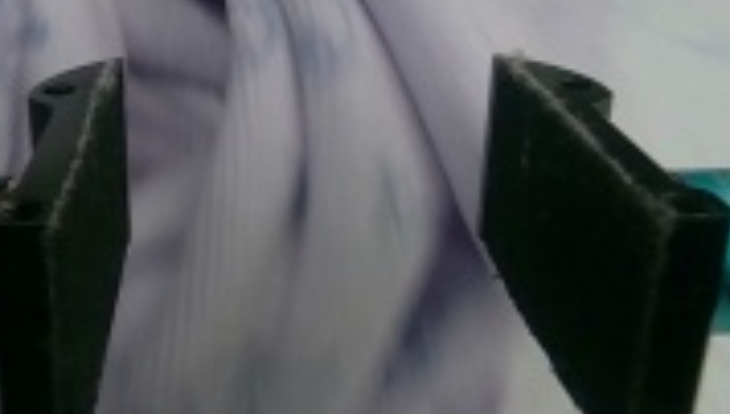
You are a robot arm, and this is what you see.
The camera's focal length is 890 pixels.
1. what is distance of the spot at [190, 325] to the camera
12.8 cm.
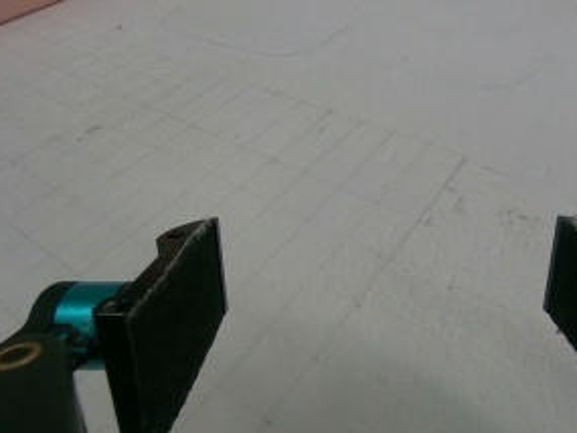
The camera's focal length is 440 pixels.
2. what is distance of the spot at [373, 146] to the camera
21.4 cm.
